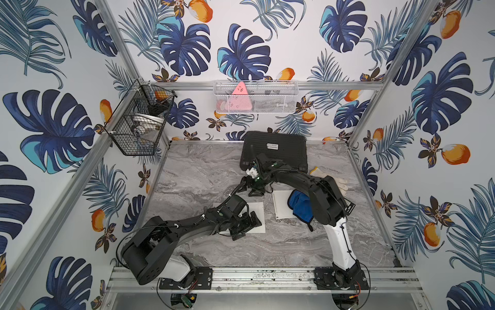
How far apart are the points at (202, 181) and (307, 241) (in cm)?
60.7
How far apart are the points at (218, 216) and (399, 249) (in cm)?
83.7
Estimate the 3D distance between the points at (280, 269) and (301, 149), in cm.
63.3
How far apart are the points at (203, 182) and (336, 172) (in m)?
0.753
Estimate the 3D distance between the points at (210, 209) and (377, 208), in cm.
88.3
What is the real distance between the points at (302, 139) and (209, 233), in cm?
79.9
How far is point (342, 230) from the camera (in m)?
0.606
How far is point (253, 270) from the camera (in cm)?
79.0
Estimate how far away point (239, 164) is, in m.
1.073
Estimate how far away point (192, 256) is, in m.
0.818
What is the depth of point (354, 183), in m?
1.053
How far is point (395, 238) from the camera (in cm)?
88.8
